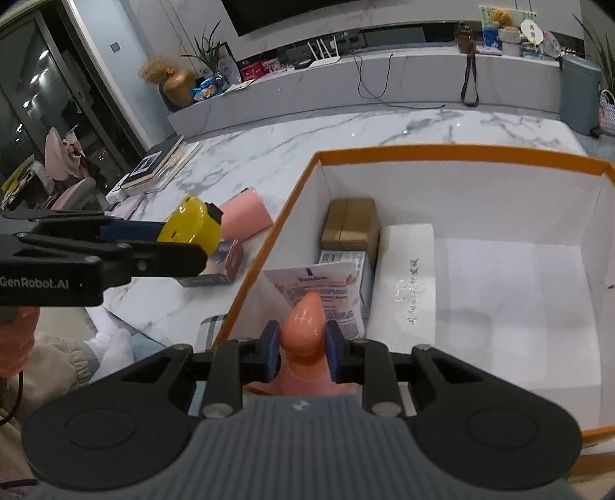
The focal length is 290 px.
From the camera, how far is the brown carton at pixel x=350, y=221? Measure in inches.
10.3 inches.
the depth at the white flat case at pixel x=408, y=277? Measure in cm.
23.7 centimetres.
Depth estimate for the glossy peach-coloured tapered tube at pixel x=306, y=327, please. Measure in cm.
13.4 centimetres.
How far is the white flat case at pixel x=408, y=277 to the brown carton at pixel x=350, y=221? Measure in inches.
2.9 inches.
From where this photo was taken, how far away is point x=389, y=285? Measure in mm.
239 millimetres.
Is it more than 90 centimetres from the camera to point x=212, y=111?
Yes.
